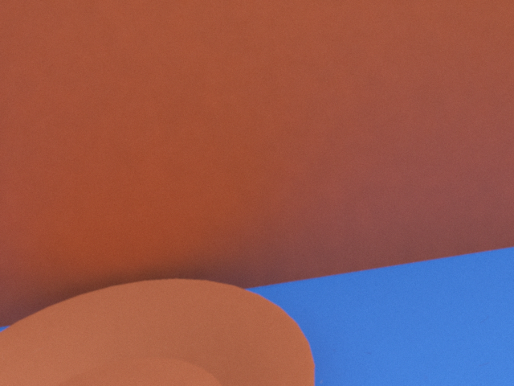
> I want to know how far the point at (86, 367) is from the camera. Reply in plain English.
66.9 centimetres or so.
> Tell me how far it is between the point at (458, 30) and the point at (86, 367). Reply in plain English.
Looks like 22.8 centimetres.
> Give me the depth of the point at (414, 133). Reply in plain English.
Roughly 64.9 centimetres from the viewpoint.
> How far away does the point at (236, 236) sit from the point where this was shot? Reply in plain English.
68.5 centimetres or so.
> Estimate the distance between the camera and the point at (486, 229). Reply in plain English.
Somewhere near 67.4 centimetres.
